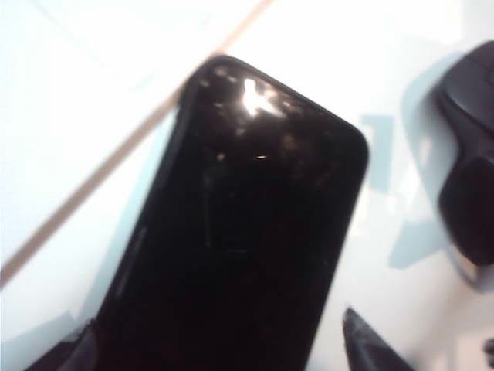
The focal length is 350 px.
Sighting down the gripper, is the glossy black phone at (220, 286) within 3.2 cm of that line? yes
